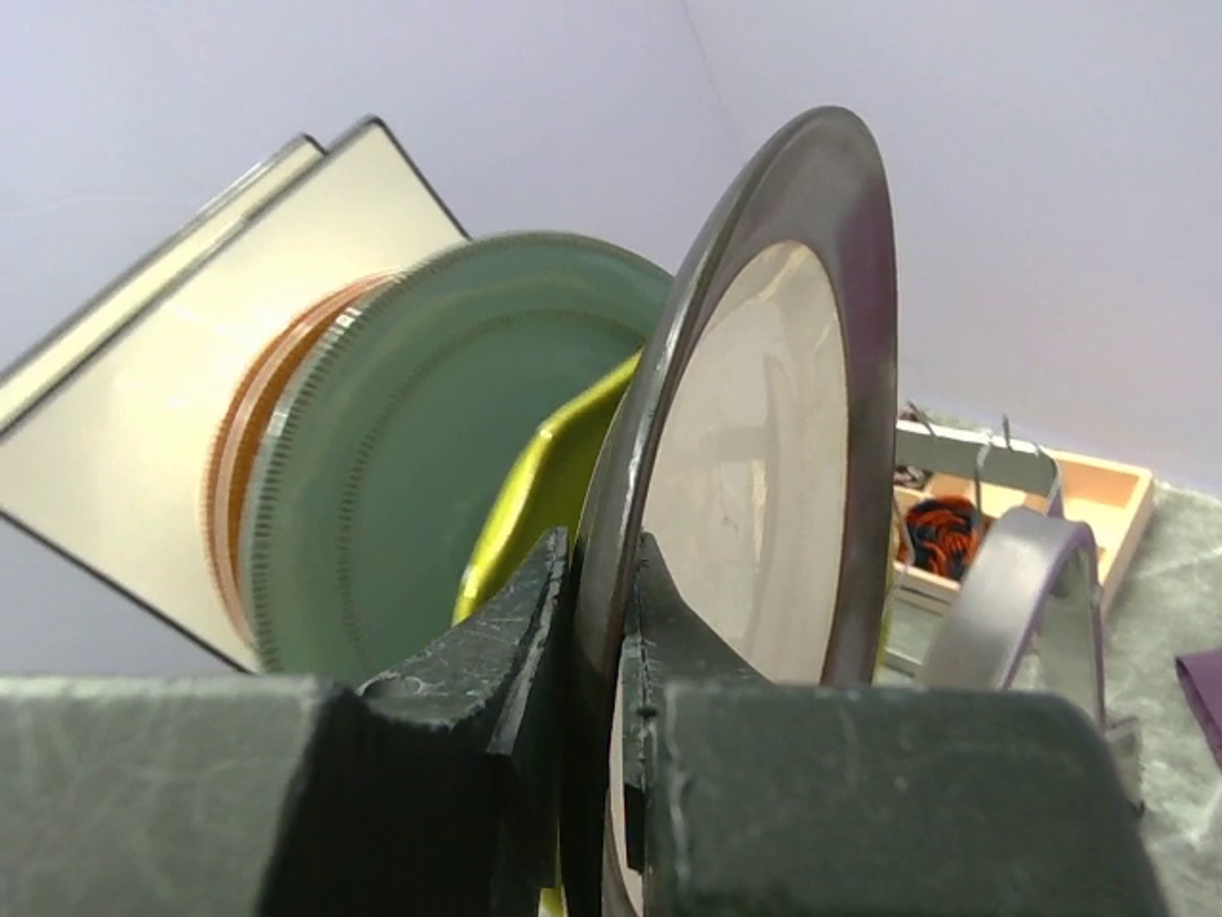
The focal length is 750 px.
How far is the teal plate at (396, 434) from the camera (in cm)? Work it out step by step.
Physical size: about 16.4 cm
Edges: (261, 659), (555, 235)
Apparent size = sqrt((555 - 261)^2 + (659 - 235)^2) = 516 px
Depth = focal length * physical size / apparent size = 750 * 16.4 / 516 = 23.8 cm
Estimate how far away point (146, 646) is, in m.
0.546
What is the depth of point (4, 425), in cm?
25.5
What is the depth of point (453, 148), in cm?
58.2
